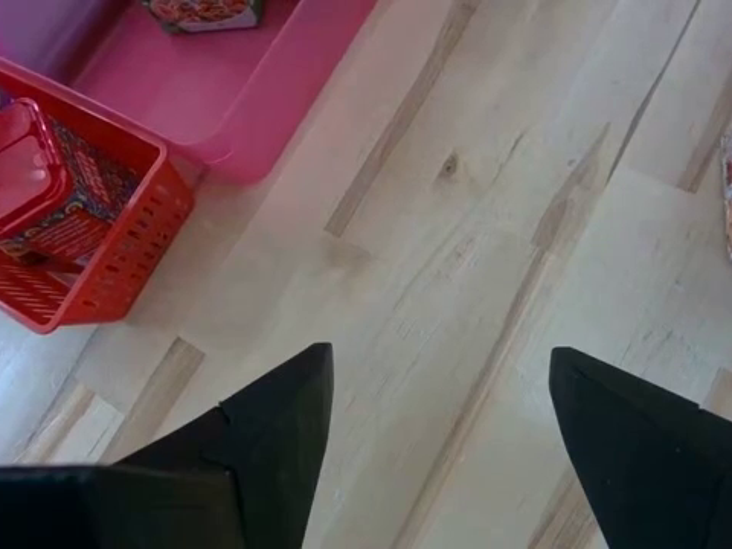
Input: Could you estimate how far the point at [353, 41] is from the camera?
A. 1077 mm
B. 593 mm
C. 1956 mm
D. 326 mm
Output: D. 326 mm
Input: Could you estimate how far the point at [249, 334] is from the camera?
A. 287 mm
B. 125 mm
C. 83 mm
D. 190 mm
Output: A. 287 mm
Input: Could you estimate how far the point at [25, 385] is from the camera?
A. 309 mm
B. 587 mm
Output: A. 309 mm
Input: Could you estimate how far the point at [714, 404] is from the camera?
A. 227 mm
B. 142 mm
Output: A. 227 mm
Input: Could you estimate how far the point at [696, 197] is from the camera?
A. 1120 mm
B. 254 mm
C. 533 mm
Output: B. 254 mm
